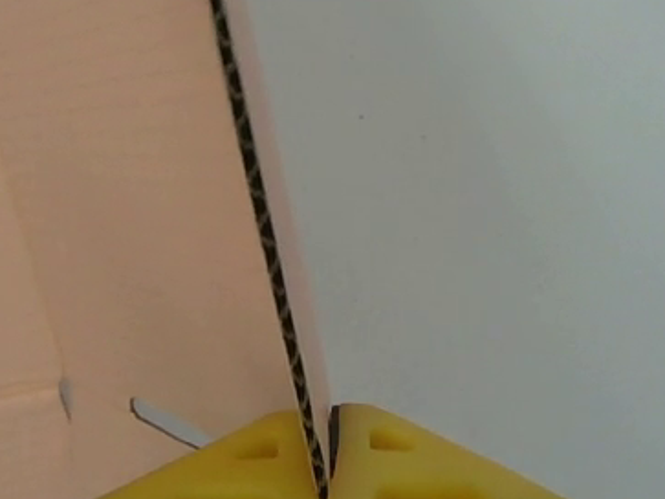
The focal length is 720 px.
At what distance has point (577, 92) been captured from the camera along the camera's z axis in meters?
0.32

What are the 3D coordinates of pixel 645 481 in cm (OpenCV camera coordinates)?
(12.0, 8.8, 28.5)

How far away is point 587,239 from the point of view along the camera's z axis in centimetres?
30.5

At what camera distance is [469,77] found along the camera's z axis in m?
0.30

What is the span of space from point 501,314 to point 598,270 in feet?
0.17

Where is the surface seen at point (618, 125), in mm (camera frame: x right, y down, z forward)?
(131, -57, 327)

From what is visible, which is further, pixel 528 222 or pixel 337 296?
pixel 528 222

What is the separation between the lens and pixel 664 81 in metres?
0.34

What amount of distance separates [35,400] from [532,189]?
0.20 meters

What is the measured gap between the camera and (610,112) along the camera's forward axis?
1.076 ft

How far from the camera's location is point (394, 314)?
10.40 inches

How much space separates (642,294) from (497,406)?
89 mm

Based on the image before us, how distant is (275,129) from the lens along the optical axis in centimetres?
26.3

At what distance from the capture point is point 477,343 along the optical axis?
0.27 meters

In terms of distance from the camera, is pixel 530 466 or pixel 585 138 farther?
pixel 585 138

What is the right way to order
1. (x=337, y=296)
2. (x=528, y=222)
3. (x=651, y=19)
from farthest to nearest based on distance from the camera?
(x=651, y=19), (x=528, y=222), (x=337, y=296)

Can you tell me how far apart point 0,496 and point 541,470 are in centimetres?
18.1

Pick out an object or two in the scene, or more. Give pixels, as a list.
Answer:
- paper box (2,105)
